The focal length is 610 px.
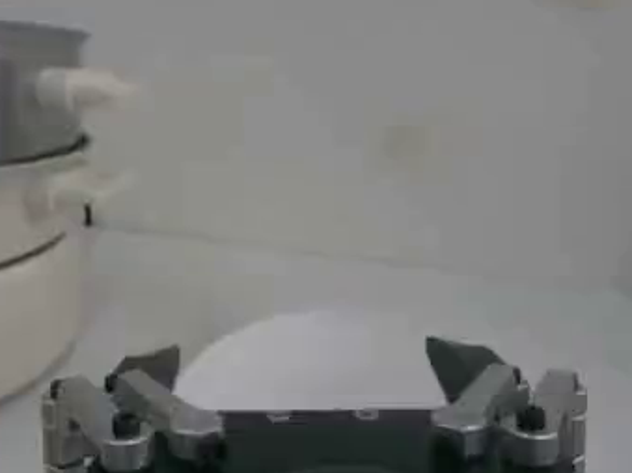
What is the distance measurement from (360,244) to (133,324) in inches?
11.72

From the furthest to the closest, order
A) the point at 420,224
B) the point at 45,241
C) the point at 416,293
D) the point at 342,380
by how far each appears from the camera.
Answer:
the point at 420,224 → the point at 416,293 → the point at 342,380 → the point at 45,241

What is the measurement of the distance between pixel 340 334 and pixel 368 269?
216 millimetres

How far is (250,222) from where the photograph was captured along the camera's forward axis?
700 mm

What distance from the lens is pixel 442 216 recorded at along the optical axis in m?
0.688

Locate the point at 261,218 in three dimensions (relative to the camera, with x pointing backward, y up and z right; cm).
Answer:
(-69.9, 2.1, -6.3)

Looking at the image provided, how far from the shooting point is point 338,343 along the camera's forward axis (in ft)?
1.487

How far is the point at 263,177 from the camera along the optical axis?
68.6 centimetres

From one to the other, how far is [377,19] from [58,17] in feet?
1.169

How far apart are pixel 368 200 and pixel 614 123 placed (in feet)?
0.884

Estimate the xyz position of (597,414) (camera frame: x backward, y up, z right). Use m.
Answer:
(-0.408, -0.115, 0.182)

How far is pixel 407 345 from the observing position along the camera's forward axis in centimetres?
46.8

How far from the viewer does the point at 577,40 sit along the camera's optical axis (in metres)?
0.631

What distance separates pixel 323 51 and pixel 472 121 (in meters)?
0.177

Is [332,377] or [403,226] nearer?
[332,377]

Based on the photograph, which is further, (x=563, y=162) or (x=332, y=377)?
(x=563, y=162)

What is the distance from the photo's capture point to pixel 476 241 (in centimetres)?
69.3

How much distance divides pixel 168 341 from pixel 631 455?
0.315 m

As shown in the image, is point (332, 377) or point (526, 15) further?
point (526, 15)

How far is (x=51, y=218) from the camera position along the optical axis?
0.355 metres

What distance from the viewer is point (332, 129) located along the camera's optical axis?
66.8cm

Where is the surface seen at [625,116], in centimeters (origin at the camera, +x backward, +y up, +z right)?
(-64.9, 12.6, 32.4)

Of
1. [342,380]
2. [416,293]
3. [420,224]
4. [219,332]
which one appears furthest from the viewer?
[420,224]
